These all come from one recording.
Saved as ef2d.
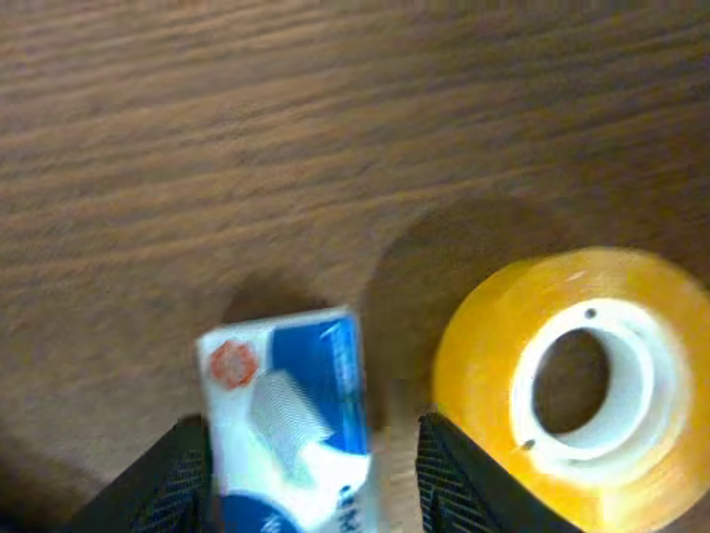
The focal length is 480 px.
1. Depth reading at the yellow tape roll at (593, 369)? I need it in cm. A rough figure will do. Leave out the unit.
12
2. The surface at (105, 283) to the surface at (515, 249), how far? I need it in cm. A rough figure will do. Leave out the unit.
10
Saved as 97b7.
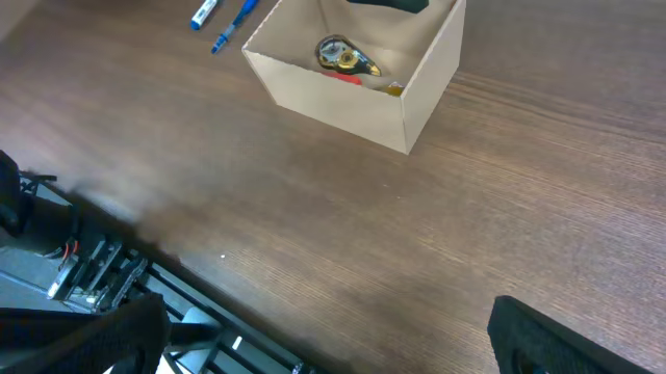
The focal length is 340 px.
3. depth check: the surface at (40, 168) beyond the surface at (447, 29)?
Yes
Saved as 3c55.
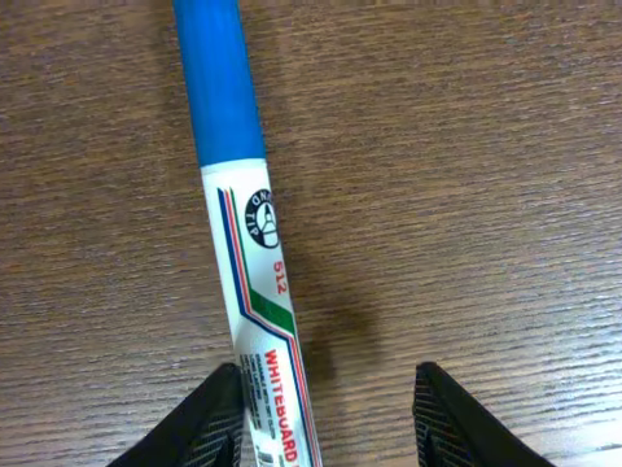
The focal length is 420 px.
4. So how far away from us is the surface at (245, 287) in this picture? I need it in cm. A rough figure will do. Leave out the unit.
9
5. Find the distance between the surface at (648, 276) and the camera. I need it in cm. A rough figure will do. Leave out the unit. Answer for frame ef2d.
10
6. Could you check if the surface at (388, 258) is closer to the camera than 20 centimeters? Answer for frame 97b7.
No
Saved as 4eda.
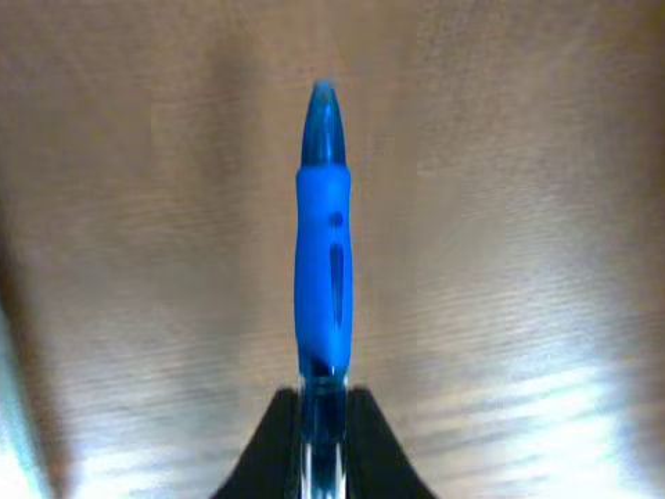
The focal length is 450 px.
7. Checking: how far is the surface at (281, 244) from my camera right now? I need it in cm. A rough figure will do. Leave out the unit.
12
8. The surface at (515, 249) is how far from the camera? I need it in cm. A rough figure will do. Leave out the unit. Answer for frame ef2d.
12
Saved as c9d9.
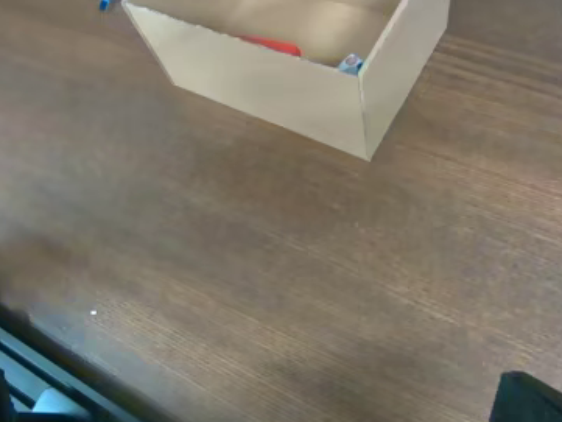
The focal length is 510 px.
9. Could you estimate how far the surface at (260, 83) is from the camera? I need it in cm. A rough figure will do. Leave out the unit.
36
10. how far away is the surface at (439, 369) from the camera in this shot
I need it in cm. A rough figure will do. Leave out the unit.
32
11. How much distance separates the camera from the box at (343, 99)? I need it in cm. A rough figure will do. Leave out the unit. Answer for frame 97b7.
34
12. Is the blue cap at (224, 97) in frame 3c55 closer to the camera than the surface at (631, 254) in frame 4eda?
Yes
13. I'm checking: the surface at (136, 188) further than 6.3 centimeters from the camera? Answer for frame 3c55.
Yes
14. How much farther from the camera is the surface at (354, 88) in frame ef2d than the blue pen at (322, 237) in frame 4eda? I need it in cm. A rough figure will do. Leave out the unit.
3
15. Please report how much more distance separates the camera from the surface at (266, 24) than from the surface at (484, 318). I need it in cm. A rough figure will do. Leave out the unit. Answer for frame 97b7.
8
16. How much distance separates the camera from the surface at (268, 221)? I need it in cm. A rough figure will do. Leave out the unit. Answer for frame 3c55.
9
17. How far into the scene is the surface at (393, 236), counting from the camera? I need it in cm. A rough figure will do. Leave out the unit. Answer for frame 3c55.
11
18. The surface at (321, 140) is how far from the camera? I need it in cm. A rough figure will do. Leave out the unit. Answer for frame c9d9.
39
